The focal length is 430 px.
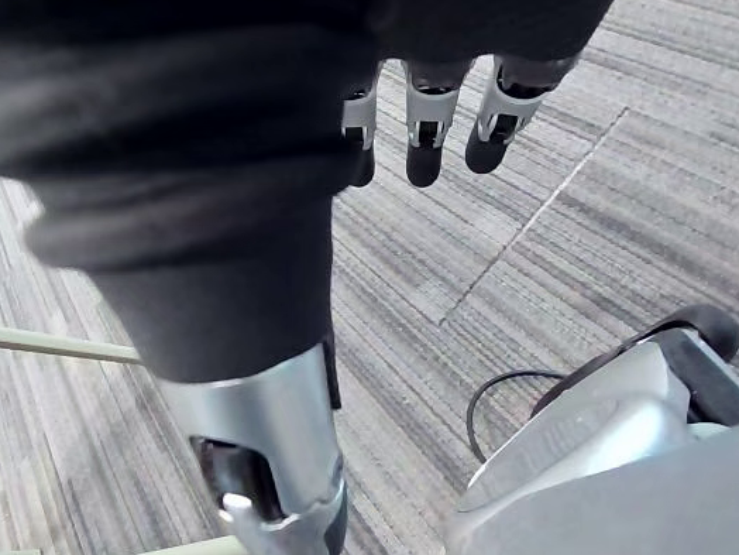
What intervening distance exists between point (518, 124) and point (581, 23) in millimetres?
77

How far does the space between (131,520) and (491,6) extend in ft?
2.533

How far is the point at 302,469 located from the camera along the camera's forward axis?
70 mm

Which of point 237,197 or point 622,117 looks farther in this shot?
point 622,117

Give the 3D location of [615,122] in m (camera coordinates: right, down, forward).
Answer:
(0.266, -0.168, 0.472)

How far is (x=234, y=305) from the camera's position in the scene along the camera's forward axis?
0.187 ft

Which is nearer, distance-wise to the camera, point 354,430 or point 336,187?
point 336,187

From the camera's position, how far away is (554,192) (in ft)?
1.575

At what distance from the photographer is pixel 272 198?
5.4cm

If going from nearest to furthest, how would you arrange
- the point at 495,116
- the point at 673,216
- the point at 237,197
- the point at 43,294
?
the point at 237,197 → the point at 495,116 → the point at 673,216 → the point at 43,294

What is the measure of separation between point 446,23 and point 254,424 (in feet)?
0.237

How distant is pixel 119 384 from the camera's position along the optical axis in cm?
73.0

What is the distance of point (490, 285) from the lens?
477 mm

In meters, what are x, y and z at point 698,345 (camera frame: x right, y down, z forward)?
(0.205, 0.042, 0.272)

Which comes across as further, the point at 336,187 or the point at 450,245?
the point at 450,245

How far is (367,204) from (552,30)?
515 millimetres

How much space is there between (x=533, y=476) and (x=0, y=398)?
114.9 cm

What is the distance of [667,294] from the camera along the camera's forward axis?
1.311ft

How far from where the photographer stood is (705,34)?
45.5 centimetres

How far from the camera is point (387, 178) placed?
1.941ft

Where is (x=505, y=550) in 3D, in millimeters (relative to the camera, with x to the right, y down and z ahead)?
(34, 69, 108)

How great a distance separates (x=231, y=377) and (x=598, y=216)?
1.542 feet

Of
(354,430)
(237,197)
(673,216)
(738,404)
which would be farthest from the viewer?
(354,430)
